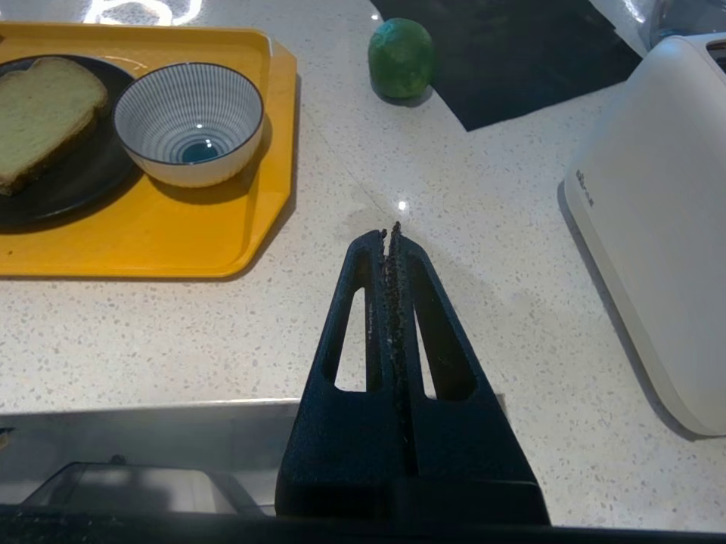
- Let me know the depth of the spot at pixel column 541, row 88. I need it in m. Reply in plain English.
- The spot at pixel column 541, row 88 has a depth from the camera of 0.513 metres.
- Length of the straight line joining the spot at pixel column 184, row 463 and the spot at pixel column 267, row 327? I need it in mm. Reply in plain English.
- The real-world distance between the spot at pixel column 184, row 463 and the spot at pixel column 267, row 327 is approximately 860 millimetres.
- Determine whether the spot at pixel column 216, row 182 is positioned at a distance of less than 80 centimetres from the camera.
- Yes.
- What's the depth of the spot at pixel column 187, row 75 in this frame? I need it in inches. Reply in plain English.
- The camera sees the spot at pixel column 187, row 75 at a depth of 15.8 inches.
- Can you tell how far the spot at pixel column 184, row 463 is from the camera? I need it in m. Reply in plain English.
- From where the picture was taken, the spot at pixel column 184, row 463 is about 1.051 metres away.
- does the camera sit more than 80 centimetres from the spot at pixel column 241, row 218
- No.
